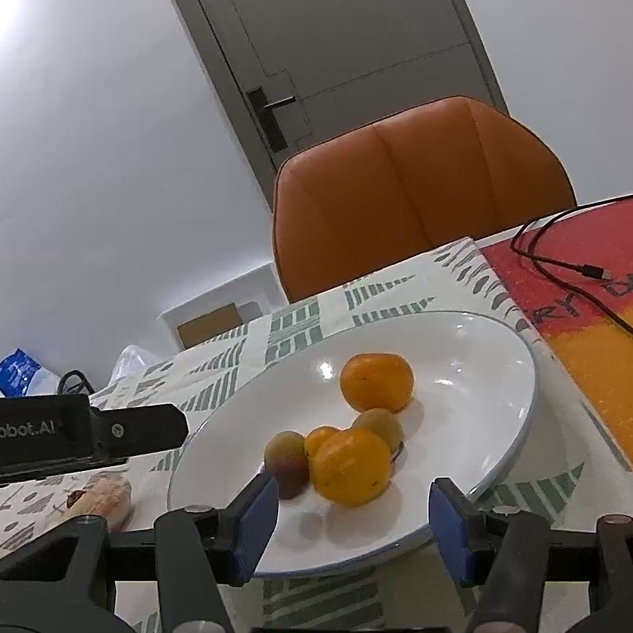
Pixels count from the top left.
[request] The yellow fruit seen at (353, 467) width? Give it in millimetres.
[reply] Approximately 39 mm.
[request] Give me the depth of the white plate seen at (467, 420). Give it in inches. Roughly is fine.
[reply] Approximately 10 in.
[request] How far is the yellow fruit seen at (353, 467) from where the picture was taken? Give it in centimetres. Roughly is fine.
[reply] Approximately 24 cm.
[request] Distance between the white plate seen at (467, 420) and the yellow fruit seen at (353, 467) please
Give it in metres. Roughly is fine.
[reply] Approximately 0.07 m.
